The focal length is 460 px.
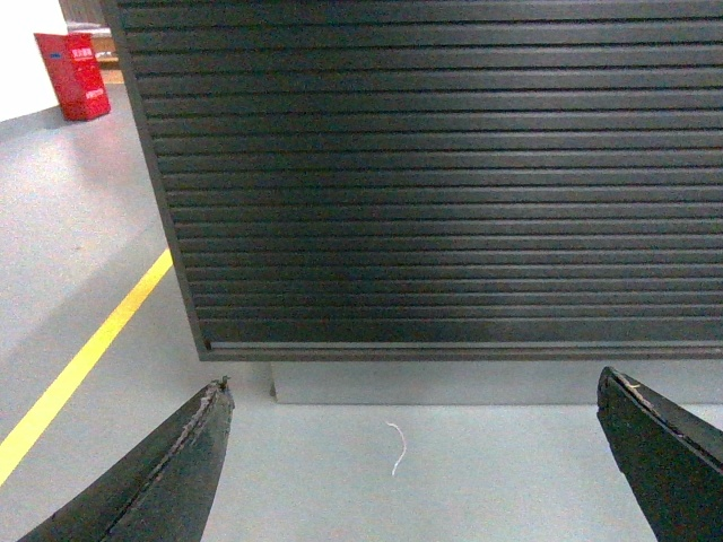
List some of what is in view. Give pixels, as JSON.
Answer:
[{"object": "red box", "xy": [75, 76]}]

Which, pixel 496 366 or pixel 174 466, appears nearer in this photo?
pixel 174 466

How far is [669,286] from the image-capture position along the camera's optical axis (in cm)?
62.8

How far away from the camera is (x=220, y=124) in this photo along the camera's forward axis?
1.743 feet

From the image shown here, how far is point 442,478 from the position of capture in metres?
0.687

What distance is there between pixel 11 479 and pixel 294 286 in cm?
54.3

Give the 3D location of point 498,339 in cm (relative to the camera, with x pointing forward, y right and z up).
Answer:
(67.3, 18.8, -8.9)

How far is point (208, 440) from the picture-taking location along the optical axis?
88 millimetres

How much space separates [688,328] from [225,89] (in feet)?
2.330

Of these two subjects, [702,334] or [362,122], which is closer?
[362,122]

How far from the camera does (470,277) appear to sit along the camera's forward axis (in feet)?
2.046

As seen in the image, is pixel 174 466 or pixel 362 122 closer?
pixel 174 466

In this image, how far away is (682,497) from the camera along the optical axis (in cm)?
7.6

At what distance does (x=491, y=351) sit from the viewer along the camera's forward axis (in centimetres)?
68.2

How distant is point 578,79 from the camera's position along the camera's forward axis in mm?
501

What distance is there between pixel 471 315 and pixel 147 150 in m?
0.478

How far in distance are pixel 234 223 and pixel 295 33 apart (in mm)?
241

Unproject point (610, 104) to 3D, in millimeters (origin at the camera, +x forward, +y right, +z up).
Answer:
(514, 272, 201)
